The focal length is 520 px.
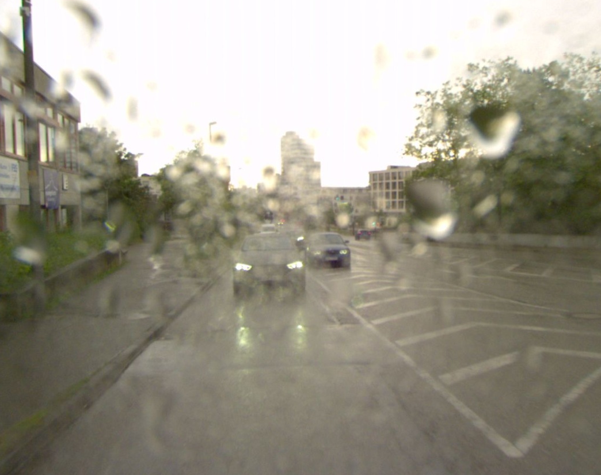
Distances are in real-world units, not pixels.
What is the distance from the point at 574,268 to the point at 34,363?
1728 cm

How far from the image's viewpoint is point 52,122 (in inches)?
791

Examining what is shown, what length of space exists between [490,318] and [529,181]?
2695cm

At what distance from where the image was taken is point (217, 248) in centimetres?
2771

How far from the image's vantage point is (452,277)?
52.3 ft

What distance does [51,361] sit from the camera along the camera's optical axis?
6.60m

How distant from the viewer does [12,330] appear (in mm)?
8659

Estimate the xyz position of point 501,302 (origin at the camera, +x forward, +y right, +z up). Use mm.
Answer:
(10775, 4129, -1342)

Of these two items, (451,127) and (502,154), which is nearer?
(502,154)

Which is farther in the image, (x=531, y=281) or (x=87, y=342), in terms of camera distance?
(x=531, y=281)

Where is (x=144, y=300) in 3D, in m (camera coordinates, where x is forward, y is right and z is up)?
(12.04, -3.58, -1.45)

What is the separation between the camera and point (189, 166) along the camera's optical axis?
76.2m

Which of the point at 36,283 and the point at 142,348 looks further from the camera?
the point at 36,283

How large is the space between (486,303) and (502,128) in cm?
2909

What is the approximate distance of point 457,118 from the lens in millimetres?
44081

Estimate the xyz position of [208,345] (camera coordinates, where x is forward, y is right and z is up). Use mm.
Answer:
(7965, -1407, -1648)

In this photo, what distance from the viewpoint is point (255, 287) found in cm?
1310

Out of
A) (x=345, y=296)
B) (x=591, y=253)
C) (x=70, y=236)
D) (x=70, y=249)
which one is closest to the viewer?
(x=345, y=296)

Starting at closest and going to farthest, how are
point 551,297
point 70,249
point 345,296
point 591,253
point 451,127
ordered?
point 551,297 → point 345,296 → point 70,249 → point 591,253 → point 451,127

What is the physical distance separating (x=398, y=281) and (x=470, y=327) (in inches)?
293

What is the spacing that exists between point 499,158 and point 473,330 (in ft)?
106

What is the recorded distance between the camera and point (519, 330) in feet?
26.4

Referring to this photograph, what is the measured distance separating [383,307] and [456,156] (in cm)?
4271
